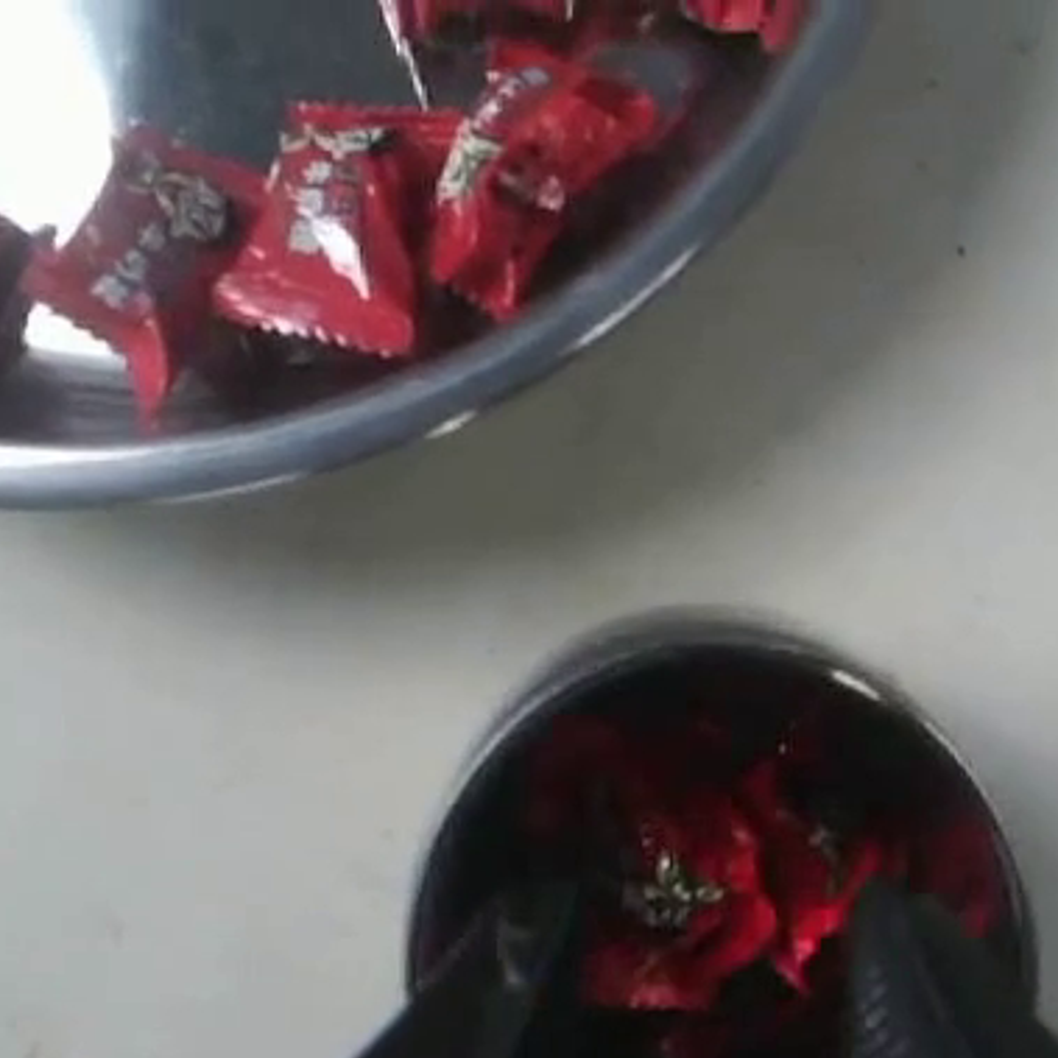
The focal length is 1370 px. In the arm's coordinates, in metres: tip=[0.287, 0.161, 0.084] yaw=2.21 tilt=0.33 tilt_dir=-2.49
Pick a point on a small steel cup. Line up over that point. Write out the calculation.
Small steel cup: pixel (679, 651)
Spot straight below the gripper: (717, 859)
Gap right in the picture ≈ -0.004 m
Gap up in the picture ≈ 0.027 m
Picture right, in the arm's axes = (cos(yaw), sin(yaw)) = (cos(2.21), sin(2.21)) = (-0.597, 0.803)
Picture up, in the arm's axes = (-sin(yaw), cos(yaw)) = (-0.803, -0.597)
Move = gap right · picture right + gap up · picture up = -0.004 · (-0.597, 0.803) + 0.027 · (-0.803, -0.597) = (-0.019, -0.019) m
Target = tip + move = (0.287, 0.161) + (-0.019, -0.019) = (0.268, 0.142) m
Length of the move = √((-0.019)² + (-0.019)²) = 0.027 m
Lined up before moving (within 0.02 m)? 0.027 ≥ 0.02, so no
